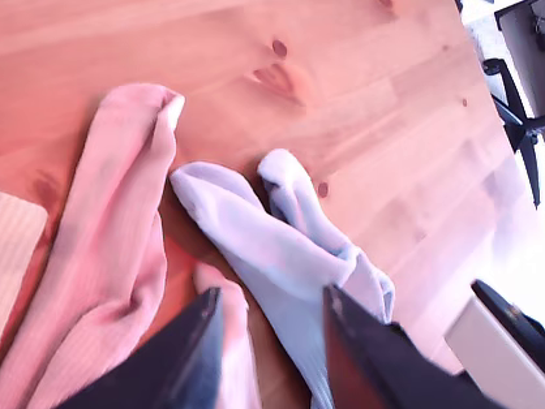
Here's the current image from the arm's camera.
does point [253, 5] sit further than 22 centimeters away from the lens
(yes/no) Yes
Let me know the depth of point [74, 46]. Report lengths in centimeters. 30.8
From the camera, how far is point [479, 236] in centimeters? 59.2
Give me the depth of point [544, 90]. Report lengths in centimeters. 301.8
Is it point [526, 50] or point [145, 408] that's closer to the camera? point [145, 408]
